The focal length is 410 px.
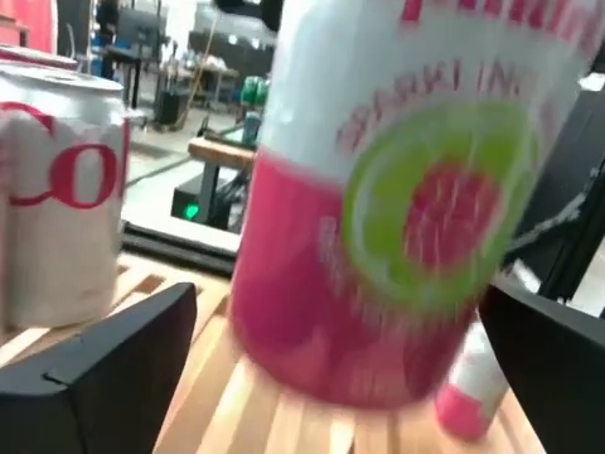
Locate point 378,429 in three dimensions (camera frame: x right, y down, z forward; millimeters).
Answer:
(80, 212, 423)

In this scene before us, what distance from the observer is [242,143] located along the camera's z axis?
5.869ft

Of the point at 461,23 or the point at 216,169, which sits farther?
the point at 216,169

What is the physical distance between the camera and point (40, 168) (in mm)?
167

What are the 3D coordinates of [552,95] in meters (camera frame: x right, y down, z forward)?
(0.044, -0.023, 0.071)

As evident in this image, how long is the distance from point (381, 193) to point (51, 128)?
0.151 m

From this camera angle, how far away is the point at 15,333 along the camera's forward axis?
0.199 m

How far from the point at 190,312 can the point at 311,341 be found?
3.7 cm

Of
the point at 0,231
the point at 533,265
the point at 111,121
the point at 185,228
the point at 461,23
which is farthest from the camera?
the point at 185,228

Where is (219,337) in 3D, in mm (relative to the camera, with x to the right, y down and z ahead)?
(-102, 137, 506)

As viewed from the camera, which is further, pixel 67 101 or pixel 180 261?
pixel 180 261

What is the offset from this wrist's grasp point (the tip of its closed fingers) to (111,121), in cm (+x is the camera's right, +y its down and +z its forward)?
(-9.7, -6.8, 7.5)

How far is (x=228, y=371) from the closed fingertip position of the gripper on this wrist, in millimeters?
384

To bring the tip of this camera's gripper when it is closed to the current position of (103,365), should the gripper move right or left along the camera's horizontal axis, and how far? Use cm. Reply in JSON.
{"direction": "left", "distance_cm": 4.3}

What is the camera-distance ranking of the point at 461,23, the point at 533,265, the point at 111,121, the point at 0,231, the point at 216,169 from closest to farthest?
1. the point at 461,23
2. the point at 0,231
3. the point at 111,121
4. the point at 533,265
5. the point at 216,169

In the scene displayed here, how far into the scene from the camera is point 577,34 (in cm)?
6.8

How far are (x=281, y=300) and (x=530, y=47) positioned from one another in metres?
0.063

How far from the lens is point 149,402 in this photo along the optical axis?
8.2 centimetres

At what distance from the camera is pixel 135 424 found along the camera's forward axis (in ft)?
0.251

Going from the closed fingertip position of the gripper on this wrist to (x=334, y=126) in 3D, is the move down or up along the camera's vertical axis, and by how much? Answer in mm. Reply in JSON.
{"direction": "up", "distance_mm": 37}

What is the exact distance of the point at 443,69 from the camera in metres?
0.065

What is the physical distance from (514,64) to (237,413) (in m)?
0.409

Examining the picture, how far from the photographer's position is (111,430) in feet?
0.225

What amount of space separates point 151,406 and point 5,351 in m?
0.153

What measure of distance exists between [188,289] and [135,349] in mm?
27

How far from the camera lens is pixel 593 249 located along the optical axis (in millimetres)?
569

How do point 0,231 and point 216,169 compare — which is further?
point 216,169
